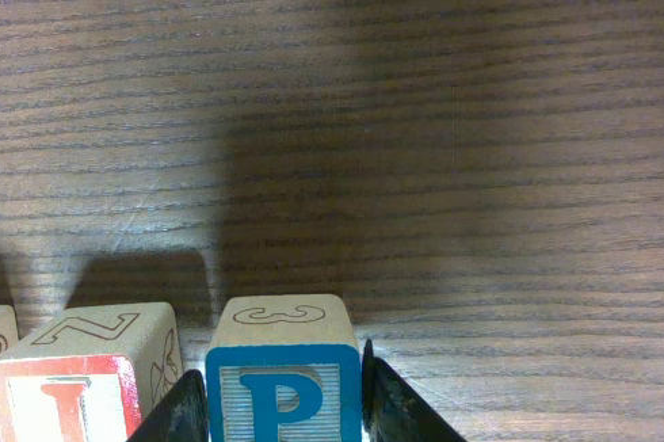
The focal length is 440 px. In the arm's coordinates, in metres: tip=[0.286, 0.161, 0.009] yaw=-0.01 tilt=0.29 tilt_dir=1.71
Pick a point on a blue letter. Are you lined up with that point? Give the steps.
Blue letter: pixel (260, 384)
Going straight down, the gripper lands at: (272, 403)
Error right in the image ≈ -0.001 m
Error up in the image ≈ 0.010 m
Image right, in the arm's axes = (cos(yaw), sin(yaw)) = (cos(-0.01), sin(-0.01)) = (1.000, -0.010)
Image up, in the arm's axes = (-sin(yaw), cos(yaw)) = (0.010, 1.000)
Move = error right × image right + error up × image up = -0.001 × (1.000, -0.010) + 0.010 × (0.010, 1.000) = (-0.001, 0.010) m
Target = tip + move = (0.286, 0.161) + (-0.001, 0.010) = (0.285, 0.171) m
Distance to move = √((-0.001)² + 0.010²) = 0.010 m
Lined up (within 0.02 m)? 0.010 < 0.02, so yes
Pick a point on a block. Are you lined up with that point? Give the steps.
Block: pixel (282, 359)
Going straight down, the gripper lands at: (272, 403)
Error right in the image ≈ 0.003 m
Error up in the image ≈ 0.014 m
Image right, in the arm's axes = (cos(yaw), sin(yaw)) = (cos(-0.01), sin(-0.01)) = (1.000, -0.010)
Image up, in the arm's axes = (-sin(yaw), cos(yaw)) = (0.010, 1.000)
Move = error right × image right + error up × image up = 0.003 × (1.000, -0.010) + 0.014 × (0.010, 1.000) = (0.003, 0.014) m
Target = tip + move = (0.286, 0.161) + (0.003, 0.014) = (0.289, 0.175) m
Distance to move = √(0.003² + 0.014²) = 0.014 m
Lined up (within 0.02 m)? 0.014 < 0.02, so yes
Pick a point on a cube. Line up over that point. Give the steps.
Cube: pixel (90, 372)
Going straight down, the gripper lands at: (272, 403)
Error right in the image ≈ -0.035 m
Error up in the image ≈ 0.011 m
Image right, in the arm's axes = (cos(yaw), sin(yaw)) = (cos(-0.01), sin(-0.01)) = (1.000, -0.010)
Image up, in the arm's axes = (-sin(yaw), cos(yaw)) = (0.010, 1.000)
Move = error right × image right + error up × image up = -0.035 × (1.000, -0.010) + 0.011 × (0.010, 1.000) = (-0.035, 0.011) m
Target = tip + move = (0.286, 0.161) + (-0.035, 0.011) = (0.251, 0.172) m
Distance to move = √((-0.035)² + 0.011²) = 0.037 m
Lined up to begin with (within 0.02 m)? 0.037 ≥ 0.02, so no
